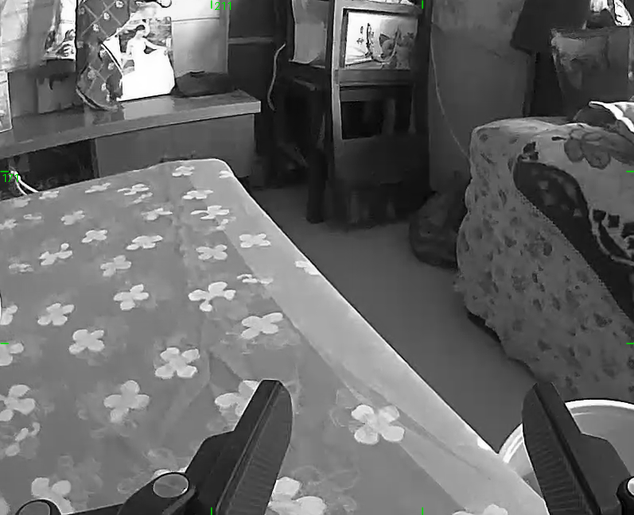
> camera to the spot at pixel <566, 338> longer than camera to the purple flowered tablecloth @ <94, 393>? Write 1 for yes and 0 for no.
1
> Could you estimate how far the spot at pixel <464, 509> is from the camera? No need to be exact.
26 cm.
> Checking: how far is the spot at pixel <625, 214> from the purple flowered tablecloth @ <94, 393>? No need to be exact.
76 cm.
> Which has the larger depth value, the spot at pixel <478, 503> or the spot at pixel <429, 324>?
The spot at pixel <429, 324>.
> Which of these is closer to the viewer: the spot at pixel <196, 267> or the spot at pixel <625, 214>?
The spot at pixel <196, 267>.
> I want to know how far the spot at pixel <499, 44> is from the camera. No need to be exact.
153 cm.
